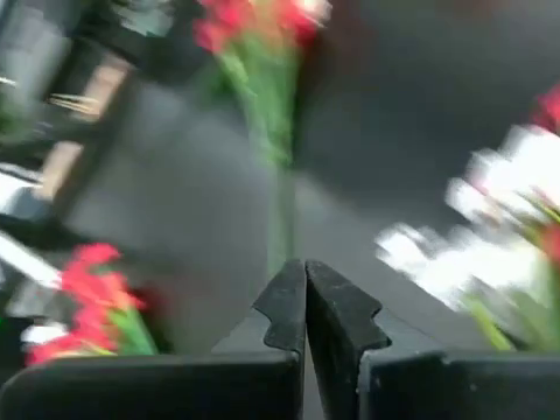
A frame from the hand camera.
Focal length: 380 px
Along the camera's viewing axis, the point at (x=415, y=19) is 0.306 meters out.
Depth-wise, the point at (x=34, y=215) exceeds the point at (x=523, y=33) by 0.404 meters.
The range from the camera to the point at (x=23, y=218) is 0.629 meters.
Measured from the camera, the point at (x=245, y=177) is 0.376 meters away.
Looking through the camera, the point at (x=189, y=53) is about 0.549 meters away.
